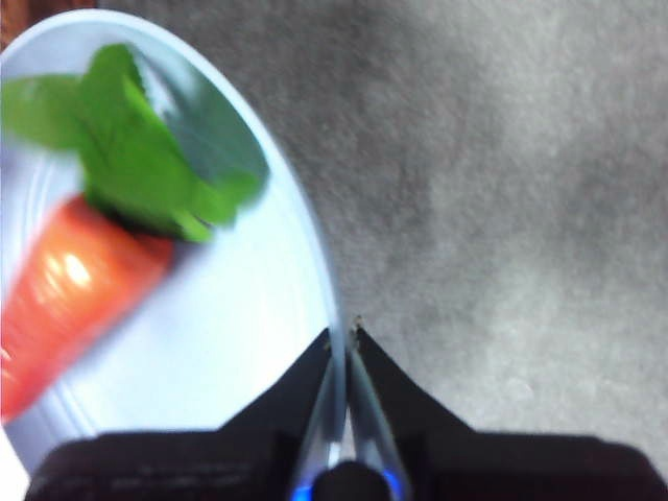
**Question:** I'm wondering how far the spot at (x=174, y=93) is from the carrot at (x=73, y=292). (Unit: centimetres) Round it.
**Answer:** 8 cm.

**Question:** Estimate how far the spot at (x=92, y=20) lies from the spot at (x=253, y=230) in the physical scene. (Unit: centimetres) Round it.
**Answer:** 8 cm.

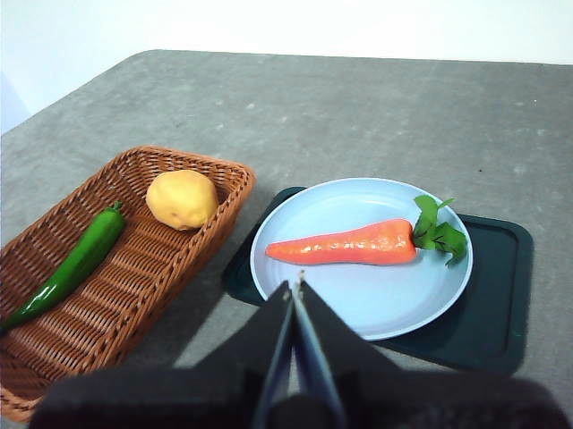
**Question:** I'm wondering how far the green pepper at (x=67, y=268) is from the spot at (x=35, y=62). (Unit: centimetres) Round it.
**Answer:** 105 cm.

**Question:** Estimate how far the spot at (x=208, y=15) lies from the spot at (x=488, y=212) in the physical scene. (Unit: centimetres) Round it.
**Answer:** 71 cm.

